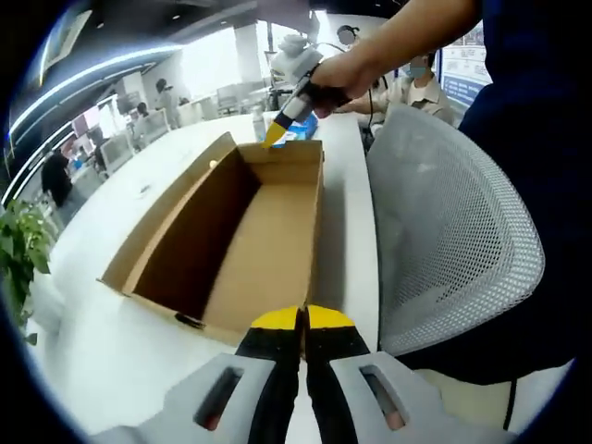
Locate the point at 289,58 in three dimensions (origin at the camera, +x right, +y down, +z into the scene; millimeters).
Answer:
(-20, -241, 217)

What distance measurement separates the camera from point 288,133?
0.489 m

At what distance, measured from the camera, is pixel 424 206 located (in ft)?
0.707

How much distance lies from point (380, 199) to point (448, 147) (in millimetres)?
153

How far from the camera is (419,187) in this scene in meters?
0.238

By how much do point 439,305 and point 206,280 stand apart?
25.3 centimetres

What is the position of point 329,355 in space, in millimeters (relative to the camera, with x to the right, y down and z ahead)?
(10, 53, 62)

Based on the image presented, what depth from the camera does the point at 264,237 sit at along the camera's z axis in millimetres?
269

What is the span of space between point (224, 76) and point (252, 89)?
100.4 cm

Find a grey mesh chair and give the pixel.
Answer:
[453,231]

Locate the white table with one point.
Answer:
(111, 342)

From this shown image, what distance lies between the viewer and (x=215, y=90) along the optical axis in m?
3.634

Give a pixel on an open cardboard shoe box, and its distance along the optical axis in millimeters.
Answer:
(264, 245), 257 millimeters

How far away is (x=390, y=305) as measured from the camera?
0.188 metres

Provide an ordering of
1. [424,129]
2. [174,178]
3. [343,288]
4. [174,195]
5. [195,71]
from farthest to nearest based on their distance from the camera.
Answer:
[195,71]
[174,178]
[174,195]
[424,129]
[343,288]

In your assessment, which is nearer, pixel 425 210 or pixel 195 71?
pixel 425 210

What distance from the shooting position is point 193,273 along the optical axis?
0.195m

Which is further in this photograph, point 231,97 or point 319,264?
point 231,97

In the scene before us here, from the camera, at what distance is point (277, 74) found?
0.259 meters

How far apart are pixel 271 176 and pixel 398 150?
244 mm
